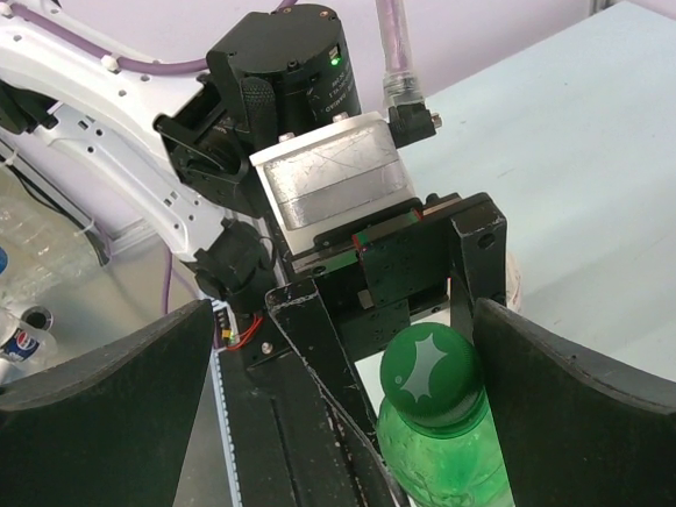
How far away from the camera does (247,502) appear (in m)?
0.47

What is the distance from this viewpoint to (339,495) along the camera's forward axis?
0.45 metres

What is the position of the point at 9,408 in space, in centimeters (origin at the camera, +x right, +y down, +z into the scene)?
(-4.6, 2.2, 6.4)

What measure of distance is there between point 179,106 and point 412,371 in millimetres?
248

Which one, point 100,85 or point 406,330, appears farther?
point 100,85

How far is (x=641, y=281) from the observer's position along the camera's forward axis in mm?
481

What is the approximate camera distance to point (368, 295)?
0.719 feet

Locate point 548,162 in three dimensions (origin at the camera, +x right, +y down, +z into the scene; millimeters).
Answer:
(292, -127, 624)

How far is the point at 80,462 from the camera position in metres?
0.08

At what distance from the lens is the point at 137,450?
97mm

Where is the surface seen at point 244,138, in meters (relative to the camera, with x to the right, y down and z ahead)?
(-0.052, -0.064, 0.257)

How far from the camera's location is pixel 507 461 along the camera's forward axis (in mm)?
117

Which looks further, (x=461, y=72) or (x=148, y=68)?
(x=461, y=72)

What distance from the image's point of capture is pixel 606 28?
762mm

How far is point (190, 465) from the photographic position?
1.708 feet

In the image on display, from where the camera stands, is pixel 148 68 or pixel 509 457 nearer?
pixel 509 457

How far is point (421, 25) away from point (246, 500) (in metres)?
0.74

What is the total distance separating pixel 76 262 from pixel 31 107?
0.47 meters

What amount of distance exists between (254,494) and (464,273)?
0.40 metres

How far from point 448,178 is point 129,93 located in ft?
1.55

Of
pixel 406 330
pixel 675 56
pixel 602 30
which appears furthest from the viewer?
pixel 602 30

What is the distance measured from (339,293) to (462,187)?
1.579ft

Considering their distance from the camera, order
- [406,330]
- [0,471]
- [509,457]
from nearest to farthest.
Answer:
[0,471] < [509,457] < [406,330]
